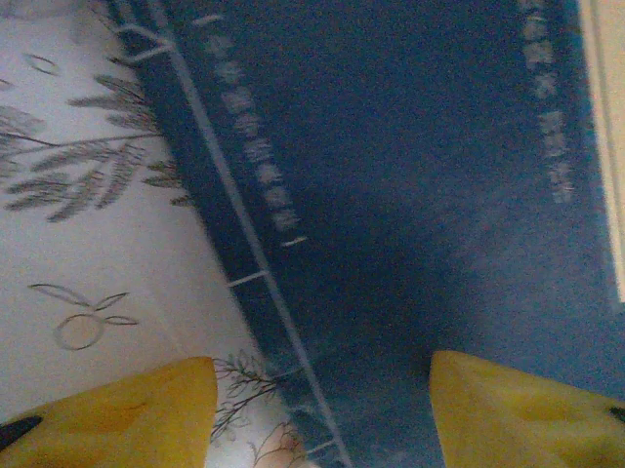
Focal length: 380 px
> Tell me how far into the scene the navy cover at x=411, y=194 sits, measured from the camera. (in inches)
3.5
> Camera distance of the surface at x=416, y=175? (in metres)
0.088
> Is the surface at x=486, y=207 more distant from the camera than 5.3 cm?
yes
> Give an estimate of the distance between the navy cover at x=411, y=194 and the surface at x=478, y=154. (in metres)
0.019
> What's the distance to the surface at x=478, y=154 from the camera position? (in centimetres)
9.0
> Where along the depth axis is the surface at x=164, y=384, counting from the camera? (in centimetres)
7.6
